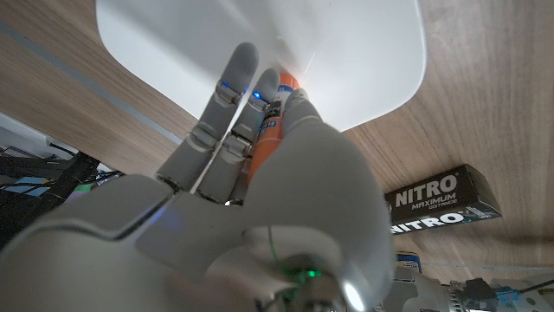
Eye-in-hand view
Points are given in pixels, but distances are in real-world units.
<question>how far is it the spot at (429, 35) to the spot at (111, 95)
Reply in plain English.</question>
<answer>It comes to 13 in.</answer>
<question>please estimate depth for the spot at (346, 67)
Reply in plain English.</question>
<answer>Depth: 6 in.</answer>
<question>From the camera's point of view, is the spot at (146, 24) or the spot at (373, 157) farther away? Reply in plain English.</question>
<answer>The spot at (373, 157) sits farther back.</answer>
